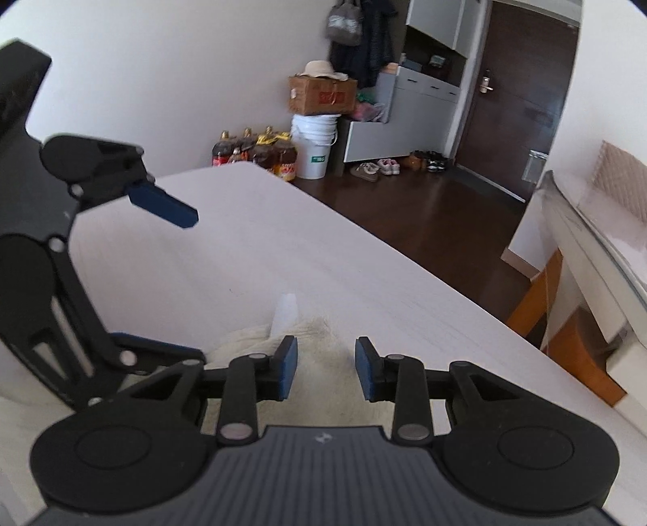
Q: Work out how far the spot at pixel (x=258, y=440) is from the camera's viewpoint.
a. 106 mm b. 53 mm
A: b
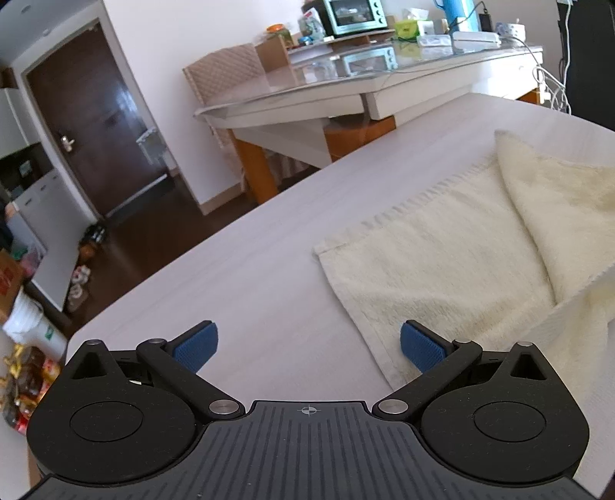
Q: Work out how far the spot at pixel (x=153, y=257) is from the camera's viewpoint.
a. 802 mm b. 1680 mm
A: b
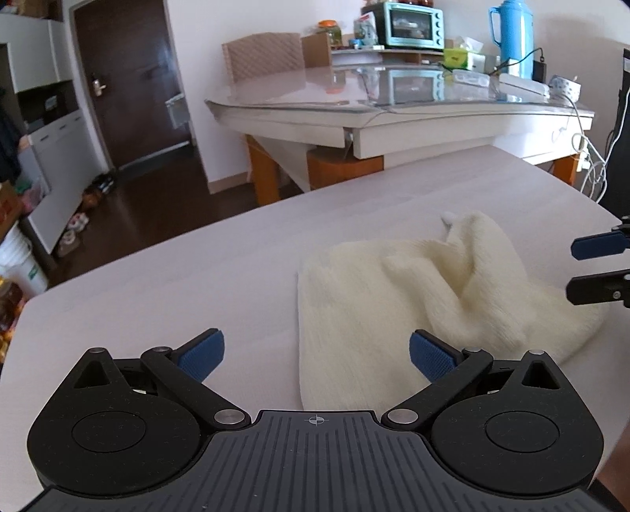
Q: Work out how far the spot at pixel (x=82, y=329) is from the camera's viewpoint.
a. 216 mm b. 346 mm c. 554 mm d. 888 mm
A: a
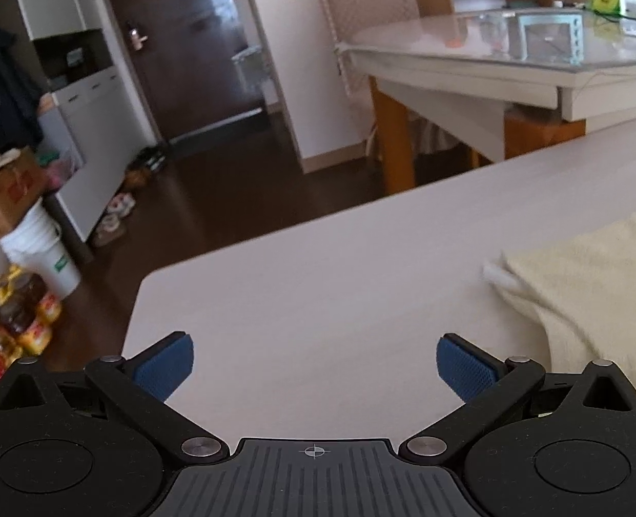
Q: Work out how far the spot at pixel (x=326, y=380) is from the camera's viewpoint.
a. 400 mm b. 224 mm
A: b
